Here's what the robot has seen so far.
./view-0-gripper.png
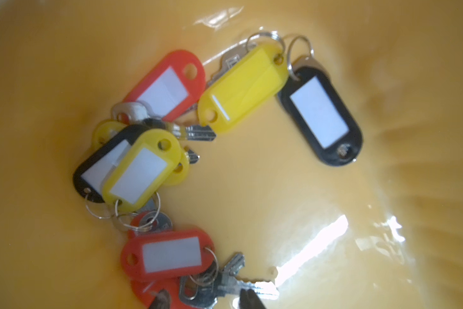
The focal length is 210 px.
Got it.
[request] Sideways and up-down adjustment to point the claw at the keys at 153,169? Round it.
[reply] 2 cm to the left, 5 cm up.
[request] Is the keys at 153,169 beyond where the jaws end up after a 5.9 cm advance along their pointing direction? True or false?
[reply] False.
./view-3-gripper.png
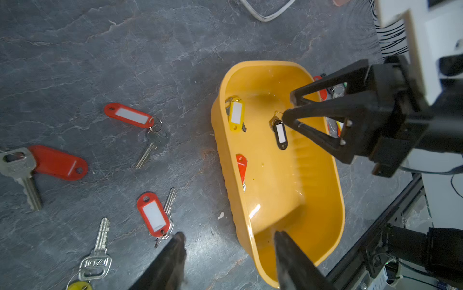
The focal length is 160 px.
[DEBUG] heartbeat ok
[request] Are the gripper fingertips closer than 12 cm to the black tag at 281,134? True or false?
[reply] False.
